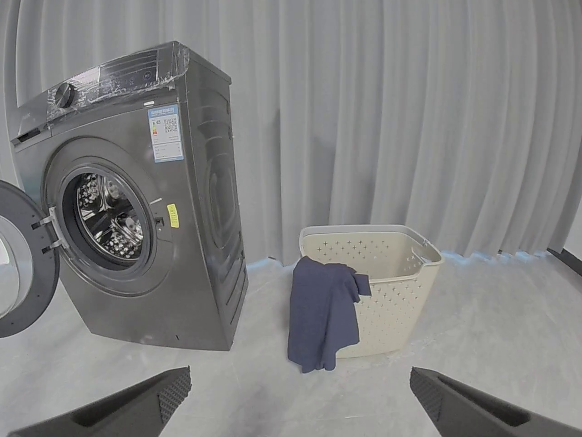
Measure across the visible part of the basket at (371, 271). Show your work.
Actual size: about 42.0 cm
Opposite edges: (370, 224), (373, 354)
Size in the image = sqrt((373 - 370)^2 + (354 - 224)^2) = 130 px
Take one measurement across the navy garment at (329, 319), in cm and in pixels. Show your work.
Actual size: about 16.6 cm
Opposite edges: (290, 311), (357, 325)
Size in the image = sqrt((357 - 290)^2 + (325 - 311)^2) = 68 px
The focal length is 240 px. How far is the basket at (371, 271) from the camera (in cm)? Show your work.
Depth = focal length * actual size / size in the image = 240 * 42.0 / 130 = 77.5 cm
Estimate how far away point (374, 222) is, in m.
1.07
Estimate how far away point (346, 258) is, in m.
0.80
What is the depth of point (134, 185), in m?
0.47
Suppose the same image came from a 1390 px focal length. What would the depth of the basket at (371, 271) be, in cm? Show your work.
Depth = focal length * actual size / size in the image = 1390 * 42.0 / 130 = 449.1 cm
